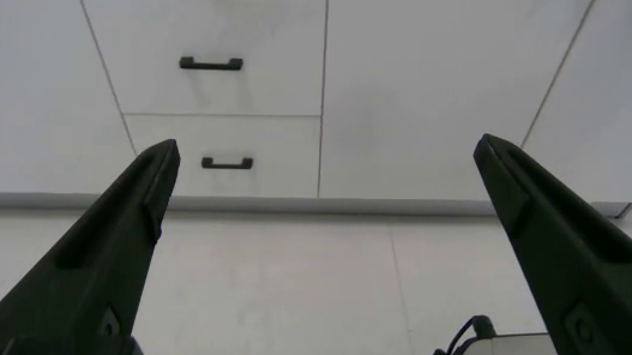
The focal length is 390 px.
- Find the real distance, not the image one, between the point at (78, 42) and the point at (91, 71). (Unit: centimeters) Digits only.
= 5.0
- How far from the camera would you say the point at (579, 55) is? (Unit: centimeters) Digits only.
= 65.1
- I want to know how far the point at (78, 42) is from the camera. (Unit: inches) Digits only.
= 24.4
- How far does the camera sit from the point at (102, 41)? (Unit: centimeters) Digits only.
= 61.9
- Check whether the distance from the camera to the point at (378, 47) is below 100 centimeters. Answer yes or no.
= Yes.
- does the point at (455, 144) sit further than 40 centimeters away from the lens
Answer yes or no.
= Yes.
